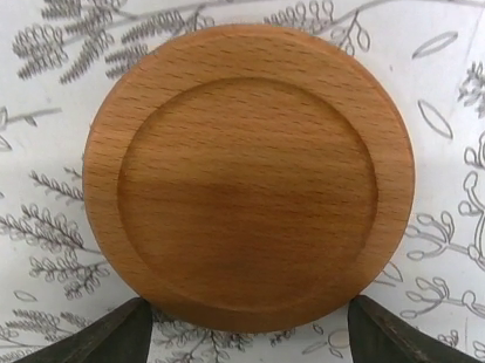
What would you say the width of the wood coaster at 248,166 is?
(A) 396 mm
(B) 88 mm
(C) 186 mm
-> B
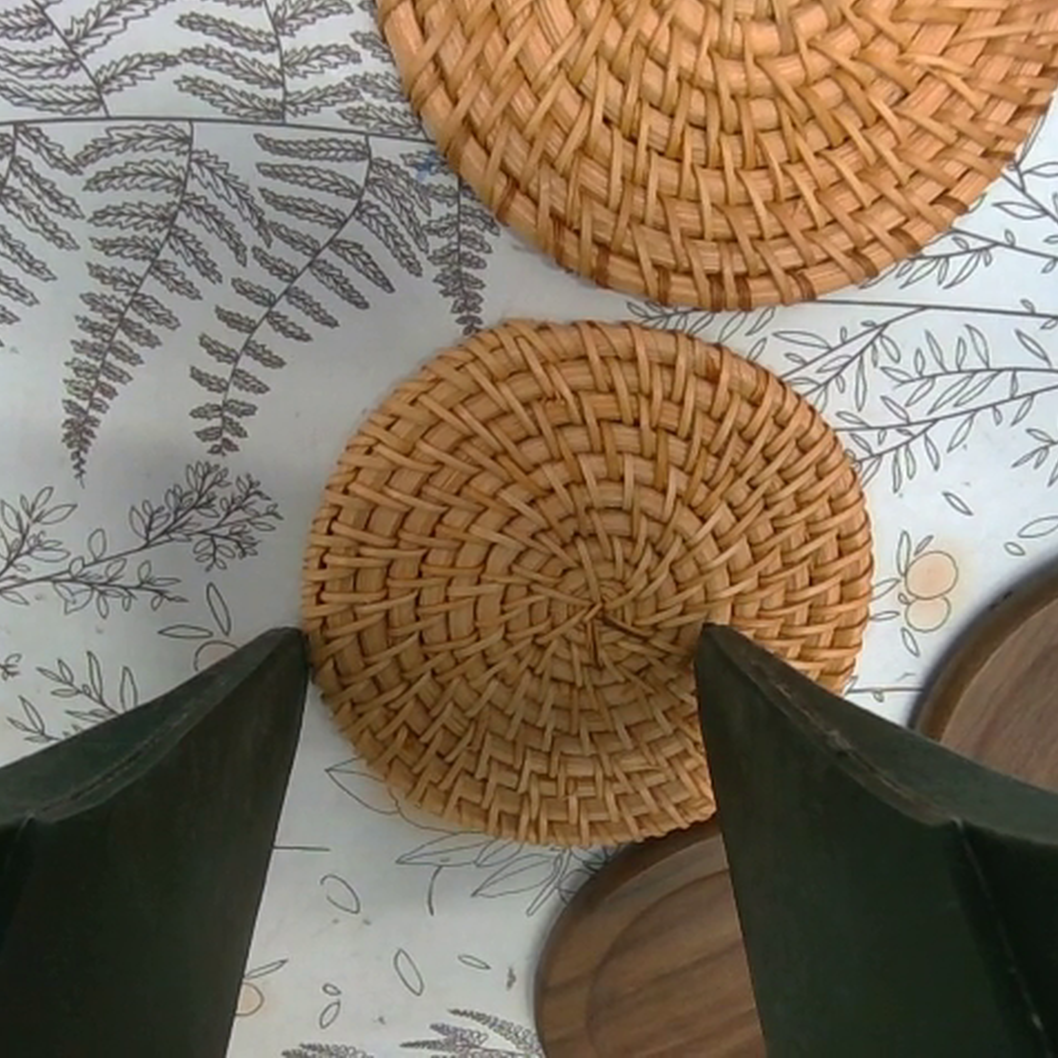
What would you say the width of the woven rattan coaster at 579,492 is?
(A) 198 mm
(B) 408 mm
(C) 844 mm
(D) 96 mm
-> D
